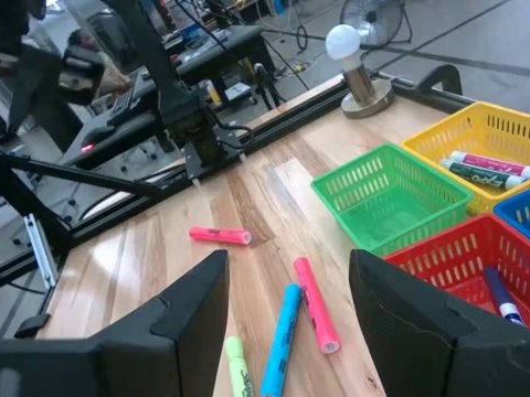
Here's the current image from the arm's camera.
The magenta marker at pixel x=512, y=169, compared to the blue marker at pixel x=274, y=374, appears on the right side in the image.
The gripper is, relative to the green basket at pixel x=392, y=200 in this image, on the left.
The vertical direction in the image that takes the gripper toward the blue marker at pixel x=274, y=374 is down.
